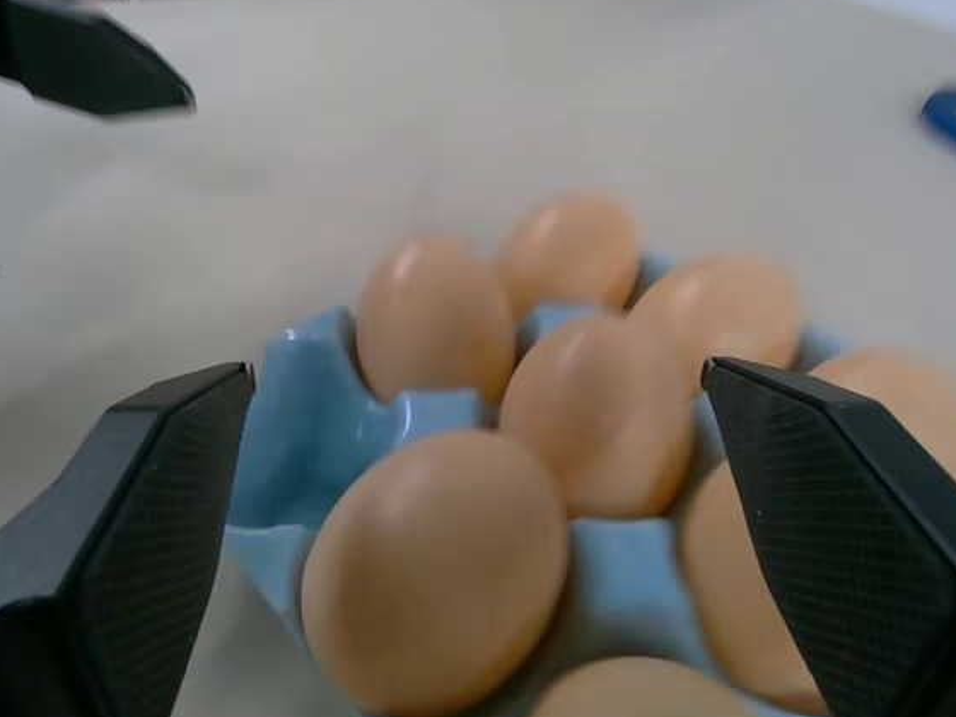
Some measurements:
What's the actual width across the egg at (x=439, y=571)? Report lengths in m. 0.052 m
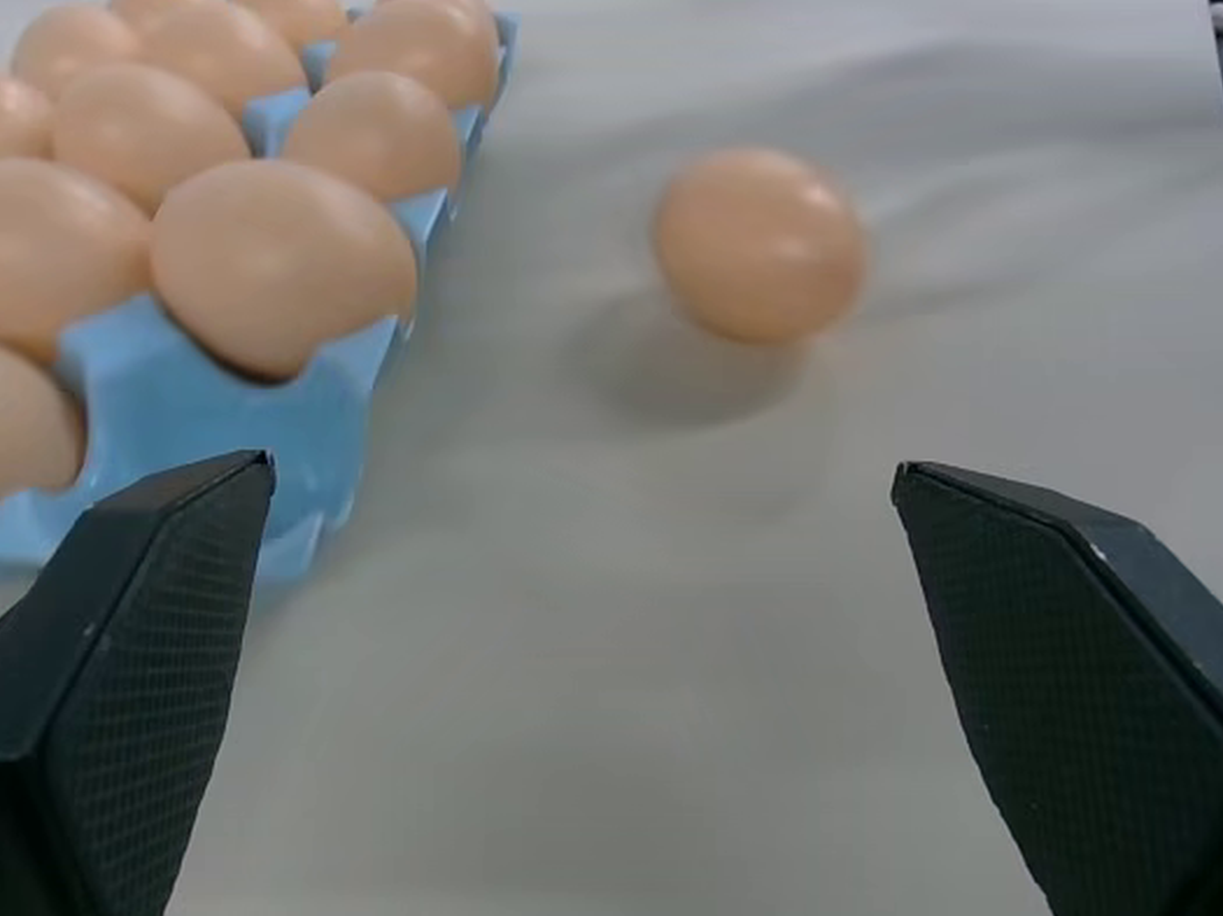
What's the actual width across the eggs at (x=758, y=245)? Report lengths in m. 0.040 m
